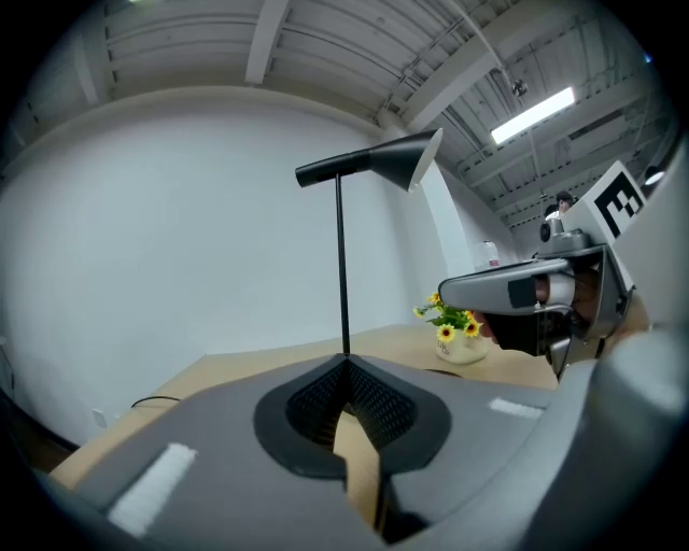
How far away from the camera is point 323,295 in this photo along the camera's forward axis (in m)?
0.800

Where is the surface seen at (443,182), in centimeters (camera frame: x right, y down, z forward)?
(104.5, -97.1, 144.1)

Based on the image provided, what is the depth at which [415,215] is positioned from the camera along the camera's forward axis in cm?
120.7

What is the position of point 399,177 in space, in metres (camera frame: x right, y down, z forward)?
(0.101, -0.177, 0.263)

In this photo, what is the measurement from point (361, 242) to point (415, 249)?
0.487 m

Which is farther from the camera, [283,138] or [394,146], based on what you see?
[283,138]

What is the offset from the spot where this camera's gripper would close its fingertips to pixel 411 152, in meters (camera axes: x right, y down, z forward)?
(0.106, -0.259, 0.116)

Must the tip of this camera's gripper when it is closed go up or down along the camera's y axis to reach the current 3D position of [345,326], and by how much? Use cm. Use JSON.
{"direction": "down", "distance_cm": 3.0}

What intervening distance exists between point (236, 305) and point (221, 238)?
1.049ft

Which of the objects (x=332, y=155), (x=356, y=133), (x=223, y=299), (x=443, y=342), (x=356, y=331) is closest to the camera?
(x=443, y=342)

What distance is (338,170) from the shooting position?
11.45 inches

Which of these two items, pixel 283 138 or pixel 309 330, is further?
pixel 283 138

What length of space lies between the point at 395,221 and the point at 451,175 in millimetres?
2292

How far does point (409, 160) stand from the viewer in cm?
23.3

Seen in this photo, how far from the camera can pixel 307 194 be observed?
2.977 ft

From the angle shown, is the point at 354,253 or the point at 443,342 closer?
the point at 443,342

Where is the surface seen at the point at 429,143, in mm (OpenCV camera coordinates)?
(141, -217, 210)

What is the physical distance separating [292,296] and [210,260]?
408 mm

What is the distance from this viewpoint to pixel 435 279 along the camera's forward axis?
41.14 inches

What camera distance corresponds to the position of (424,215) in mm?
1132

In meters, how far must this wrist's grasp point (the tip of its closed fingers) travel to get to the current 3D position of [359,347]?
0.492

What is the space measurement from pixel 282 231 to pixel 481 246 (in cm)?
183.0

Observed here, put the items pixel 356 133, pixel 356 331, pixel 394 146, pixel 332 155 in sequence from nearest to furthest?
pixel 394 146
pixel 356 331
pixel 332 155
pixel 356 133

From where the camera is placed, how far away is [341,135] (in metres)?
1.253

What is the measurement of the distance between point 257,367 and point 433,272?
1133 mm

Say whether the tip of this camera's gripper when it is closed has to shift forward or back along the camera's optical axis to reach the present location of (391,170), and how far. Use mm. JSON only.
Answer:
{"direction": "forward", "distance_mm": 154}

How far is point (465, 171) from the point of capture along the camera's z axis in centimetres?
284.6
